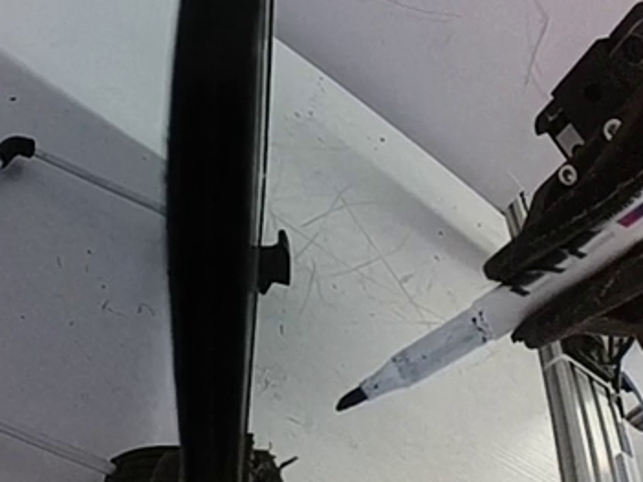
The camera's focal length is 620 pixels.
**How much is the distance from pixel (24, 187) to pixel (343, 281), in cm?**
22.1 cm

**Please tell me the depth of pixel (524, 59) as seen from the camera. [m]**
0.689 m

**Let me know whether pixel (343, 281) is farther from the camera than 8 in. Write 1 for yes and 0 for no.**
1

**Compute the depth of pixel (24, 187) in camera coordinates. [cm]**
28.9 cm

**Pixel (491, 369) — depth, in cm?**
47.6 cm

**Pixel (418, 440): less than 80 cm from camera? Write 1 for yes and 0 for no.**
1

